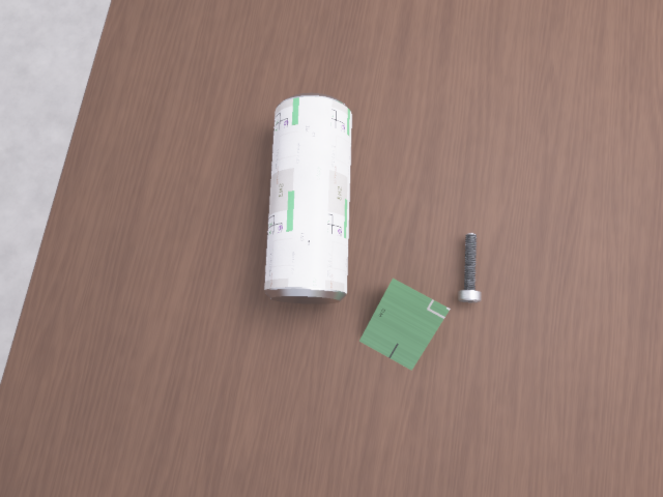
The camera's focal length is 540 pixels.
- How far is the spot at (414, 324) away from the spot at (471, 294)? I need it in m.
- about 0.044 meters
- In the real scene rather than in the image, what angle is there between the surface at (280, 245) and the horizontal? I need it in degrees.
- about 36°
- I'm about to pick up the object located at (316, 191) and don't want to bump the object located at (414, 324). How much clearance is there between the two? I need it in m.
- about 0.022 meters
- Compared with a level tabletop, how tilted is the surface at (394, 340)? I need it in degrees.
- about 39°
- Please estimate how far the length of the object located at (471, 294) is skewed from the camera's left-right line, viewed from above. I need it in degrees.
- about 85°
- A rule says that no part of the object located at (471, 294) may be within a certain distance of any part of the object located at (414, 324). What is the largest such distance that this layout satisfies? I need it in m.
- about 0.014 meters
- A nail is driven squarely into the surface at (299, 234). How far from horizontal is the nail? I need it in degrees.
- about 84°
